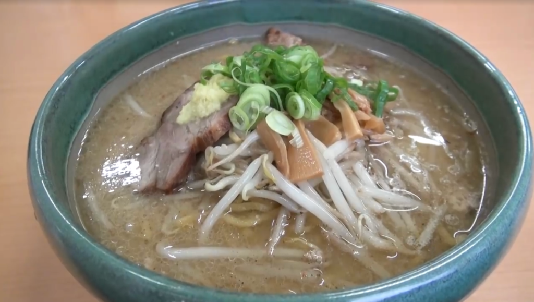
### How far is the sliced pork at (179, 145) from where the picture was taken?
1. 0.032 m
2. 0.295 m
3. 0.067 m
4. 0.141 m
2.

